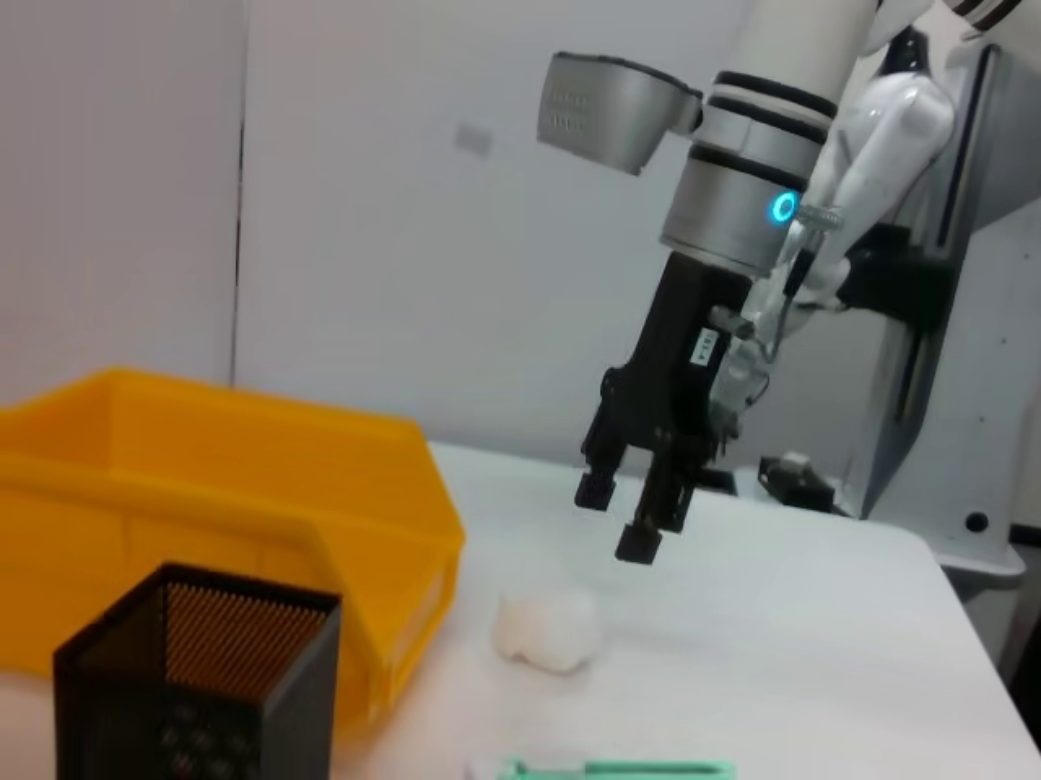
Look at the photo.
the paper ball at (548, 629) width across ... 6.0 centimetres
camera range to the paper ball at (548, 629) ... 52.9 centimetres
